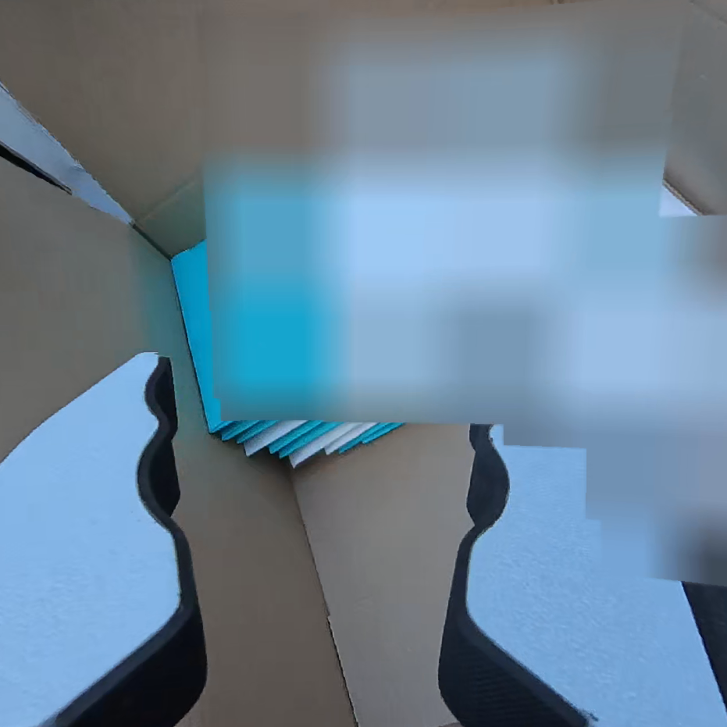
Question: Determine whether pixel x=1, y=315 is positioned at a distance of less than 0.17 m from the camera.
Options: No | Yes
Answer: No

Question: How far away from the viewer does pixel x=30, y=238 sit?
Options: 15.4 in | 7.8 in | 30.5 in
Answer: 15.4 in

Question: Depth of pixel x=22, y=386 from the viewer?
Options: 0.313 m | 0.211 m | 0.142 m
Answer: 0.313 m

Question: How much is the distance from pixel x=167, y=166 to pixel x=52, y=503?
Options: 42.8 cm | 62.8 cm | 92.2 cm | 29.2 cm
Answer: 42.8 cm

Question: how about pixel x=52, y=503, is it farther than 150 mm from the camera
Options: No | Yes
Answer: No

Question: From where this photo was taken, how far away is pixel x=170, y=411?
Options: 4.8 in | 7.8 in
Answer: 4.8 in

